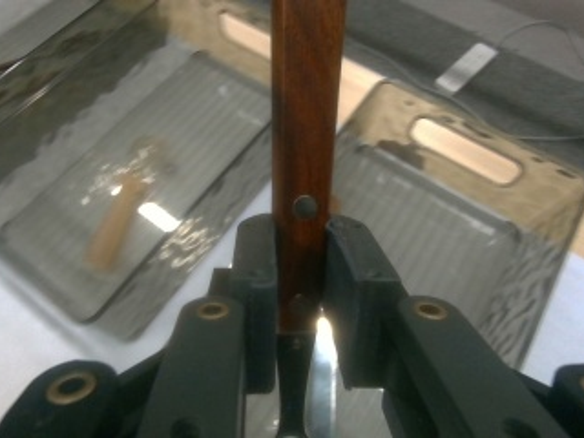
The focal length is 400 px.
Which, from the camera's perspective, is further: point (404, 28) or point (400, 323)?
point (404, 28)

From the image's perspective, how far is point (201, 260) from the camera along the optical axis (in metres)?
0.298

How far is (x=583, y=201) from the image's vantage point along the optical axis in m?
0.263

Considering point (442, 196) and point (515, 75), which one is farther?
point (515, 75)

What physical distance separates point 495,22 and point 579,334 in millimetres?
1464

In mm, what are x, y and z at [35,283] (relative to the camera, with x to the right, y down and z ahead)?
(-194, 49, 286)

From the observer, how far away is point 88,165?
0.331m

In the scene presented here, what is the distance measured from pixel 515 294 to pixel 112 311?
25.4 cm

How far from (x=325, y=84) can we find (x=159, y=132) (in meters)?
0.307

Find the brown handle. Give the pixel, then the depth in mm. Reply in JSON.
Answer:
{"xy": [307, 137], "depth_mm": 80}

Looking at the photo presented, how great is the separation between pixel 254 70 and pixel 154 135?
11.4cm

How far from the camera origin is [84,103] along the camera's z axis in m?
0.330

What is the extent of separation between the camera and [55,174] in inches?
12.71

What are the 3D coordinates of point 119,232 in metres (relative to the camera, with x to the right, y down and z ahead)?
(-0.136, 0.011, 0.303)

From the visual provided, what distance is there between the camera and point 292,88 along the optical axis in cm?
7.7

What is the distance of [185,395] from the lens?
0.048 m

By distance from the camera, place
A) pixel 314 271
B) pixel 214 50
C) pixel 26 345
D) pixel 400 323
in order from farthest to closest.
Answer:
pixel 214 50 → pixel 26 345 → pixel 314 271 → pixel 400 323

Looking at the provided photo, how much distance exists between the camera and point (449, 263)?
0.316 metres
